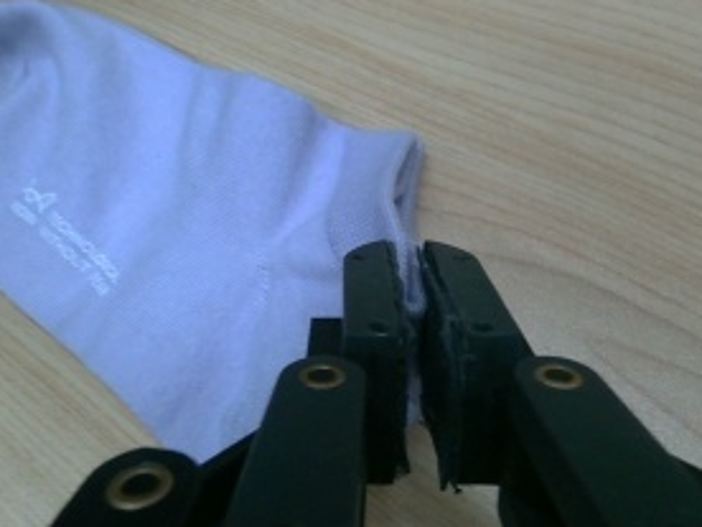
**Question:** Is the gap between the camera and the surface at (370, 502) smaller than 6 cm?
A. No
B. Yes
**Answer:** A. No

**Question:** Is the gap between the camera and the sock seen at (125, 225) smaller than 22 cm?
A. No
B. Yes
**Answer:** B. Yes

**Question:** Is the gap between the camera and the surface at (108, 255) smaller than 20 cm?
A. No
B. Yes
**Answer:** B. Yes

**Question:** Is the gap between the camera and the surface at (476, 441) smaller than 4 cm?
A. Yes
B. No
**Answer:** B. No

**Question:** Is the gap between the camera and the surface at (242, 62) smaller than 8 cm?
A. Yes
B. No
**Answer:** B. No

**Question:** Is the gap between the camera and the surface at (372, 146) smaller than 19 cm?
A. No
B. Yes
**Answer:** B. Yes

